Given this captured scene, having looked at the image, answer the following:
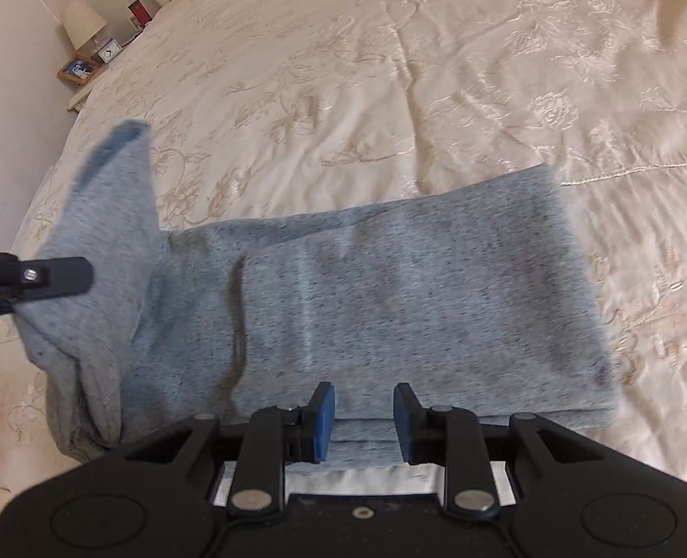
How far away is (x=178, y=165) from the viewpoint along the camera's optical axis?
0.45 m

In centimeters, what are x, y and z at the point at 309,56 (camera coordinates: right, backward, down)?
(-5.2, -46.3, -31.2)

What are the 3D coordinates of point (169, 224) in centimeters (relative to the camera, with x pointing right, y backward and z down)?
(-19.8, -39.5, -6.4)

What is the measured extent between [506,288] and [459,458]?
19.2cm

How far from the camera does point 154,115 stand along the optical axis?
22.27 inches

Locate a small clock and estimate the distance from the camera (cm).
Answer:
[109,53], 140.2 cm

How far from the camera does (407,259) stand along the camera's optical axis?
0.27 meters

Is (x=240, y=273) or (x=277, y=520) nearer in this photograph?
(x=277, y=520)

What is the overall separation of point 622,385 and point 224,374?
285 millimetres

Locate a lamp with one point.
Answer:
(83, 23)

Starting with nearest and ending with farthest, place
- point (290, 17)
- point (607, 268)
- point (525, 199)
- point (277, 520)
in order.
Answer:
point (277, 520) → point (607, 268) → point (525, 199) → point (290, 17)

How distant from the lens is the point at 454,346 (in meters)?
0.23

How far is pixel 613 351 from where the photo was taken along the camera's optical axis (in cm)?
19.2

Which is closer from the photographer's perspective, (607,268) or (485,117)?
(607,268)

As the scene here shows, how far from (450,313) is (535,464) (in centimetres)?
18.5

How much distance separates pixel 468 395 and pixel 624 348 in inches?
4.33

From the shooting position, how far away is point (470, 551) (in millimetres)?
42

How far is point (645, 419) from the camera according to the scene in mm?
164

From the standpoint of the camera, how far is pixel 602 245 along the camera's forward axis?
0.22 meters
